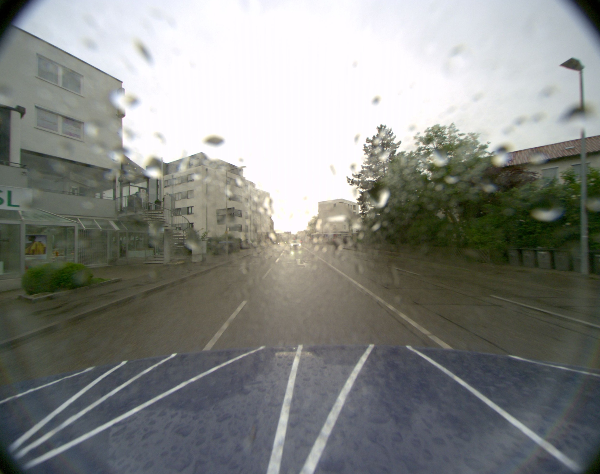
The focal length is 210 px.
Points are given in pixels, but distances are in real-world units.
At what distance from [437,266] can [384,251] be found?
41.0ft

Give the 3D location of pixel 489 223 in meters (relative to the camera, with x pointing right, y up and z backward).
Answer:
(10.82, 0.90, -12.11)

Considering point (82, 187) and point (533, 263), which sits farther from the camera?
point (82, 187)

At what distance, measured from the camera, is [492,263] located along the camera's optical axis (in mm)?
11487

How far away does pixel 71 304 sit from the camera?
18.6 ft

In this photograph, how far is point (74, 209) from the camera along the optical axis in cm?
1289

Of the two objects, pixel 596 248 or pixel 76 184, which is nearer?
pixel 596 248

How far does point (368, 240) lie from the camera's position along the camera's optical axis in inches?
1233

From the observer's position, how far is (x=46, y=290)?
5704mm

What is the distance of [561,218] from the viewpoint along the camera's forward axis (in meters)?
9.60

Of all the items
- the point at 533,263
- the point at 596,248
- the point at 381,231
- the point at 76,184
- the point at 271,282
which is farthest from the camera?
the point at 381,231

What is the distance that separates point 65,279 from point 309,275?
784 cm

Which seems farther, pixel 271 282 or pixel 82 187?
pixel 82 187

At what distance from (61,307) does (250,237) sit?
39.6m

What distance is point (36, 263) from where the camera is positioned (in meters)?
9.53

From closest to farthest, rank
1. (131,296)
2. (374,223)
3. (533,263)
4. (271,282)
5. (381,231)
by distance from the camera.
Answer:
(131,296)
(271,282)
(533,263)
(374,223)
(381,231)

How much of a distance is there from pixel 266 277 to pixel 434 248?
13.5 m

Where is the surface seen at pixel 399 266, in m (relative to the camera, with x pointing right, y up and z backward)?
(5.80, -1.60, -12.41)

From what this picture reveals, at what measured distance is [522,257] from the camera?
10951 millimetres

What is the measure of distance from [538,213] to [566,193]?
2003mm

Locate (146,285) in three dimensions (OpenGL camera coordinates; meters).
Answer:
(-5.67, -1.71, -7.73)

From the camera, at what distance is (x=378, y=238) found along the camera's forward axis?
2709cm

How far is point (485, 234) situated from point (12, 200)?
21.2 metres
